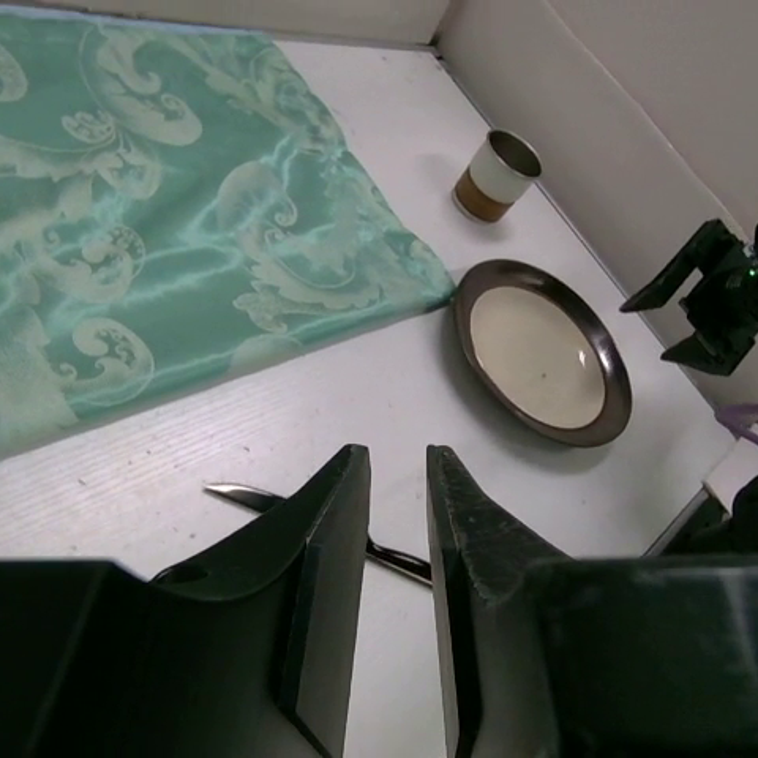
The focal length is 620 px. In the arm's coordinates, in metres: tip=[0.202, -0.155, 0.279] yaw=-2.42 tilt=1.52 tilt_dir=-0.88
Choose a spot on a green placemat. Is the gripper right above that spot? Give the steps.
Green placemat: pixel (149, 220)
Where the gripper would land: (176, 669)
Error right in the image ≈ -0.093 m
Error up in the image ≈ 0.320 m
Image right, in the arm's axes = (cos(yaw), sin(yaw)) = (cos(-2.42), sin(-2.42)) = (-0.751, -0.661)
Image up, in the arm's axes = (-sin(yaw), cos(yaw)) = (0.661, -0.751)
Move = error right · image right + error up · image up = -0.093 · (-0.751, -0.661) + 0.320 · (0.661, -0.751) = (0.281, -0.179) m
New position = tip + move = (0.202, -0.155) + (0.281, -0.179) = (0.483, -0.334) m
Distance to move = √(0.281² + (-0.179)²) = 0.333 m
Lined up (within 0.02 m)? 0.333 ≥ 0.02, so no
